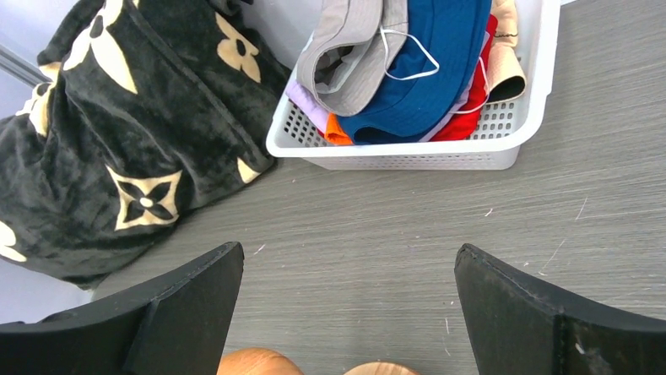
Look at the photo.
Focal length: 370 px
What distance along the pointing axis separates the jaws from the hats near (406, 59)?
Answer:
The hats near (406, 59): 33.3 cm.
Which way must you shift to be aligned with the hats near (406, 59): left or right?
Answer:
Easy: right.
